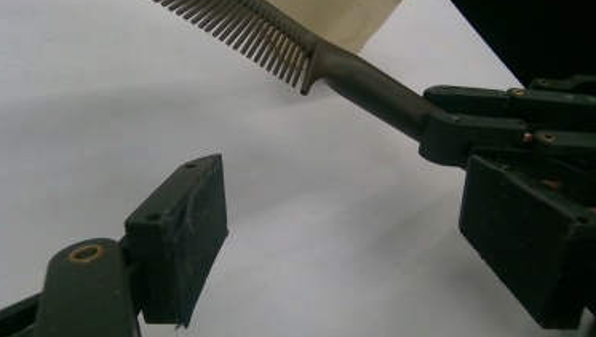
Checking: how far is the spot at <3, 45> from my camera right now? No need to be exact. Tell me briefly.
The spot at <3, 45> is at a depth of 18 cm.

I need the actual distance from the spot at <114, 179> to the comb located at <290, 45>, not the on-screen one. No need to be exact. Answer in a sentence.
Going straight from the spot at <114, 179> to the comb located at <290, 45> covers 11 cm.

Which one is less deep in the scene, the spot at <363, 248> or the comb located at <290, 45>? Answer in a sentence.
In the comparison between the spot at <363, 248> and the comb located at <290, 45>, the closer to the camera is the comb located at <290, 45>.

The spot at <513, 317> and the spot at <77, 19>: which one is nearer to the camera? Answer in a sentence.
Out of the spot at <513, 317> and the spot at <77, 19>, closest to the camera is the spot at <77, 19>.

Say whether the spot at <79, 328> sits closer to the lens than the spot at <577, 93> does. (yes/no)
yes

What is the true 3D distance from the spot at <77, 19> to the spot at <363, 248>? No need to be exact. Answer in a sentence.
A string stretched from the spot at <77, 19> to the spot at <363, 248> would measure 22 cm.

For this image, determine the depth of the spot at <114, 179>. No need to be exact. Answer in a sentence.
The camera sees the spot at <114, 179> at a depth of 17 cm.

